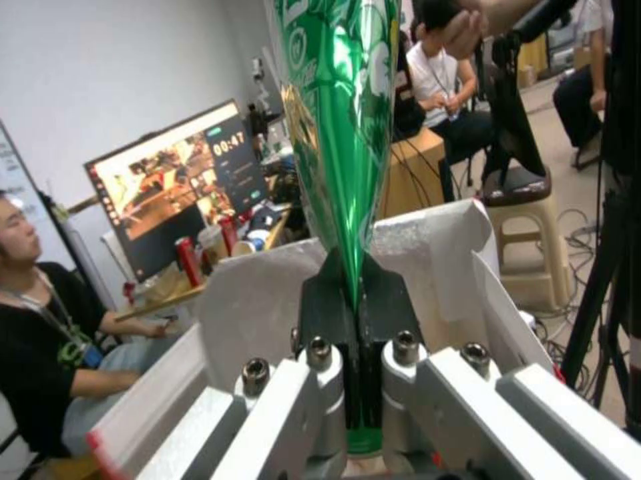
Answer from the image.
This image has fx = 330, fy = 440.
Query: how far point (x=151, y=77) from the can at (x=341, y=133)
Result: ~4.01 m
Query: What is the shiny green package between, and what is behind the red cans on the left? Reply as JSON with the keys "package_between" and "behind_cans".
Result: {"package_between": "black gripper jaws", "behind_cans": "monitor"}
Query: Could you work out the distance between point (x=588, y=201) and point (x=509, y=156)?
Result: ~1.01 m
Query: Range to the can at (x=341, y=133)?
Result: ~0.11 m
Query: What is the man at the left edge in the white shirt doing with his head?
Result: The man at the left edge is wearing a black shirt, not a white one, and his head is tilted back.
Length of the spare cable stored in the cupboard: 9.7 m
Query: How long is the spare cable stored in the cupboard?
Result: 9.7 m
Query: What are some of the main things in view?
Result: gripper, foil package, white box, screen, drink cans, stool, people
